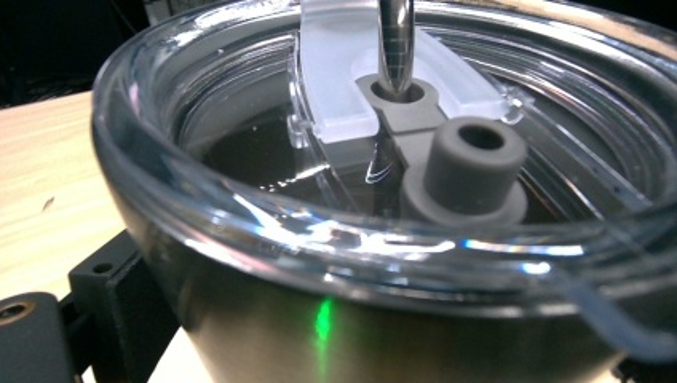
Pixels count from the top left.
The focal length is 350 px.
Could you estimate how far point (x=75, y=227) is from the camera? Tell me briefly.
Answer:
Relative to the camera, point (x=75, y=227) sits at a depth of 26.3 cm.
Determine the additional camera distance of point (x=40, y=126) over point (x=47, y=203). Tell me briefly.
Answer:
Point (x=40, y=126) is farther from the camera than point (x=47, y=203) by 8.5 cm.
Point (x=53, y=115) to point (x=40, y=126), how far? Tell me briefly.
Answer:
The straight-line distance between point (x=53, y=115) and point (x=40, y=126) is 2.4 cm.
Let me know the depth of point (x=0, y=268). Tell me briefly.
Answer:
Point (x=0, y=268) has a depth from the camera of 23.5 cm.
Between point (x=40, y=219) and point (x=48, y=224), what's the distance? Tell me briefly.
Answer:
Measured in 3D, the distance from point (x=40, y=219) to point (x=48, y=224) is 1.0 cm.
Camera distance of point (x=53, y=115)? Tell me briefly.
Answer:
Looking through the camera, point (x=53, y=115) is about 38.4 cm away.
Point (x=40, y=219) — depth? Tell me briefly.
Answer:
From where the picture was taken, point (x=40, y=219) is about 26.9 cm away.
Say the depth of point (x=48, y=224). Tell me briefly.
Answer:
Point (x=48, y=224) lies at roughly 26.5 cm from the camera.
